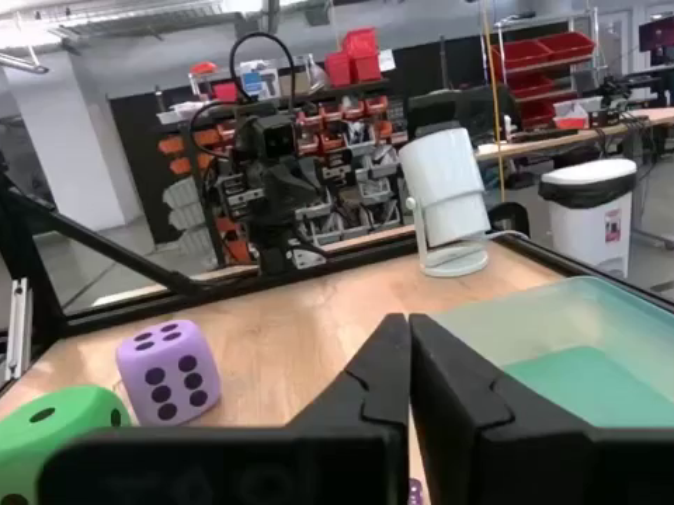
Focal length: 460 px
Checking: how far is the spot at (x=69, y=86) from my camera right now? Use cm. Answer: around 459.9 centimeters
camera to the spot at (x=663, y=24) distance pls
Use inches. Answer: around 164.6 inches
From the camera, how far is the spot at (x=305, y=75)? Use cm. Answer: around 220.7 centimeters
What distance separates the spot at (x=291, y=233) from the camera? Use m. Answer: around 0.754 meters
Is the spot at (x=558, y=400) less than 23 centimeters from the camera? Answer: nope
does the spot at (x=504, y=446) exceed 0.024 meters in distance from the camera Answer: yep
